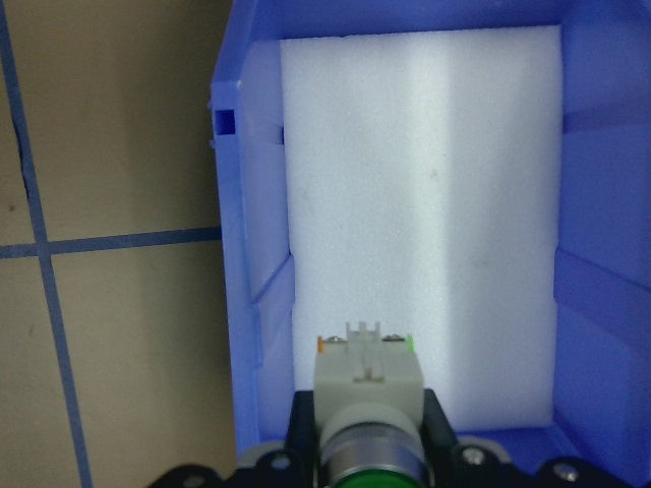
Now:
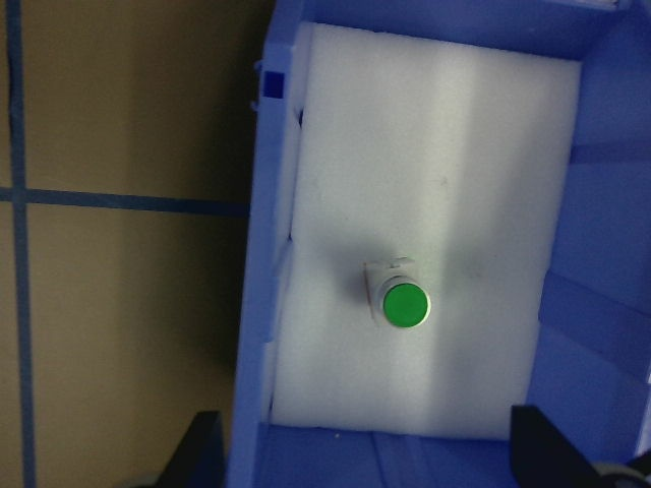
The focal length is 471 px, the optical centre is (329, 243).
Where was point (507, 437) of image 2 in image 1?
[540, 423]
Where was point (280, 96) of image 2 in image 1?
[232, 131]
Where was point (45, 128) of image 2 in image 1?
[54, 184]
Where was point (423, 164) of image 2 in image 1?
[409, 159]
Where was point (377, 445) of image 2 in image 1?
hidden
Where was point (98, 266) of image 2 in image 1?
[120, 303]
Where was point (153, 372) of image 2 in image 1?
[184, 395]
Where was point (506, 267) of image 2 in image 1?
[512, 251]
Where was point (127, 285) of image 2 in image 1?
[149, 316]
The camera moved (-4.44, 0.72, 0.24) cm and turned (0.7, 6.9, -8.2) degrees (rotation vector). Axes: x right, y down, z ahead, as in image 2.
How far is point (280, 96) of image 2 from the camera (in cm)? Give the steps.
Match in image 1: (232, 131)
Lens distortion: small
Corrected for the turn = (232, 131) rotated by (-0.7, -6.9, 8.2) degrees = (189, 117)
Shift in x = 189 − 280 = -91 px
Pixels from centre = 189 − 329 = -140 px
Depth = (focal length × move right − pixels from centre × move ahead) / shift = (471 × (-4.44) − (-140) × 0.24) / (-91) = (-2091.24 − (-33.6)) / (-91) = -2057.64 / (-91) = 22.6 cm
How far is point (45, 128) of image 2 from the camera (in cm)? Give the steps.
Match in image 1: (54, 184)
Lens distortion: small
Corrected for the turn = (54, 184) rotated by (-0.7, -6.9, 8.2) degrees = (-15, 139)
Shift in x = -15 − 45 = -60 px
Pixels from centre = -15 − 329 = -344 px
Depth = (focal length × move right − pixels from centre × move ahead) / shift = (471 × (-4.44) − (-344) × 0.24) / (-60) = (-2091.24 − (-82.56)) / (-60) = -2008.68 / (-60) = 33.5 cm
